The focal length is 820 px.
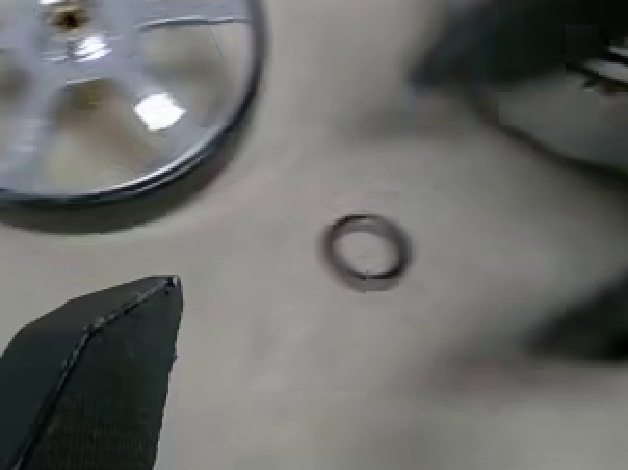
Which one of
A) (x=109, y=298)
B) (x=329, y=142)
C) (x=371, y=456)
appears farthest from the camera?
(x=329, y=142)

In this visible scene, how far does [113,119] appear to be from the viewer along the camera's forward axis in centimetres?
19.6

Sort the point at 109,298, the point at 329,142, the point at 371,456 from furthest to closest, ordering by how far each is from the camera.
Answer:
1. the point at 329,142
2. the point at 371,456
3. the point at 109,298

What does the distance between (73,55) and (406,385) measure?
3.80 inches

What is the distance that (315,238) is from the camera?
0.186 meters

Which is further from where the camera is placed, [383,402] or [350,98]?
[350,98]

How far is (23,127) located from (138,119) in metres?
0.034

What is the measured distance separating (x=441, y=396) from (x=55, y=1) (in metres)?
0.115

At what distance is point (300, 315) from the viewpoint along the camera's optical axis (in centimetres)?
17.4

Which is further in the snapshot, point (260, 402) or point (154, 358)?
point (260, 402)

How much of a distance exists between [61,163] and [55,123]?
0.013 meters

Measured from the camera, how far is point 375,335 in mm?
173

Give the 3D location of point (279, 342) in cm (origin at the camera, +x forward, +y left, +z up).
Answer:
(16.9, 0.7, -2.2)

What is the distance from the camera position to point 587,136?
209 mm

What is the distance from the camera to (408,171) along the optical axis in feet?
0.668

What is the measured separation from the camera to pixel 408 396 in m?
0.166

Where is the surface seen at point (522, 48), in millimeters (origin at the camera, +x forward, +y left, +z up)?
(179, -47, 41)

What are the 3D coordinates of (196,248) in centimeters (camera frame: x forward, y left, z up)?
(17.9, 2.5, -0.3)

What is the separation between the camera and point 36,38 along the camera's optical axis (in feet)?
0.559

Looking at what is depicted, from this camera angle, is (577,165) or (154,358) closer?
(154,358)

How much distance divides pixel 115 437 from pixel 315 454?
8.1 centimetres

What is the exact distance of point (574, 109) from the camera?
204mm

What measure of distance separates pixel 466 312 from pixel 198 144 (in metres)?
0.069
